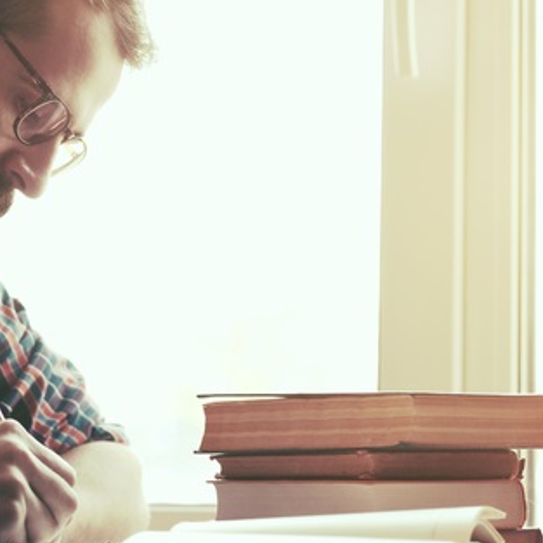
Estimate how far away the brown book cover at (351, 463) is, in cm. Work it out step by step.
Edge pixels: (219, 465), (523, 465)
Actual size ≈ 24.5 cm
Size in pixels = 523 − 219 = 304 px
Focal length ≈ 1510 px
Distance = focal length × actual size ÷ size in pixels = 1510 × 24.5 ÷ 304 = 121.7 cm
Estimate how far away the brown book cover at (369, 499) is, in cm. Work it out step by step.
Edge pixels: (217, 505), (527, 505)
Actual size ≈ 24.5 cm
Size in pixels = 527 − 217 = 310 px
Distance = focal length × actual size ÷ size in pixels = 1510 × 24.5 ÷ 310 = 119.3 cm
